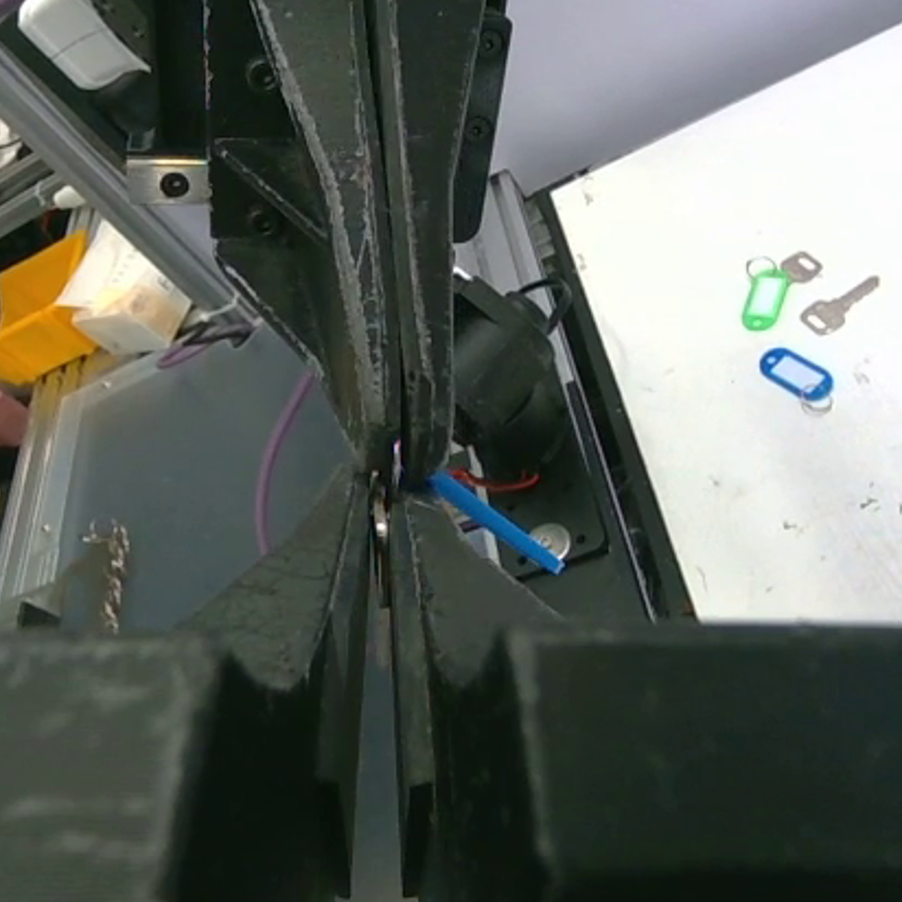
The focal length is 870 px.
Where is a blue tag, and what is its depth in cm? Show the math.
Pixel: (791, 377)
Edge pixels: (764, 353), (830, 396)
Size in pixels = sqrt((830 - 764)^2 + (396 - 353)^2) = 79 px
Actual size ≈ 4.9 cm
Depth = focal length * actual size / size in pixels = 870 * 4.9 / 79 = 54.0 cm
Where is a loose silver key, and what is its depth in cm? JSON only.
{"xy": [841, 305], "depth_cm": 55.1}
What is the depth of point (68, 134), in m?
0.687
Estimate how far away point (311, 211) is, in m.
0.161
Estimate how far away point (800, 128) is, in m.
0.651
